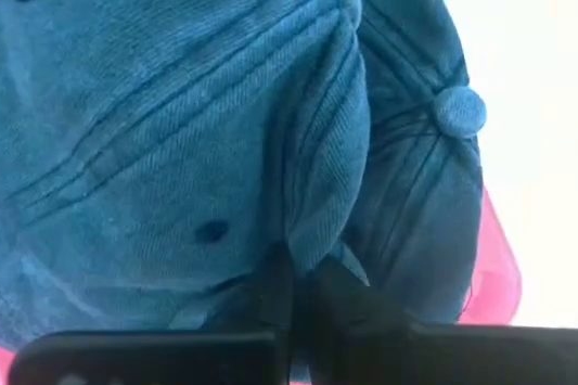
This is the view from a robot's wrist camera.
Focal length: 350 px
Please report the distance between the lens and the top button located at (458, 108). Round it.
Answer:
~11 centimeters.
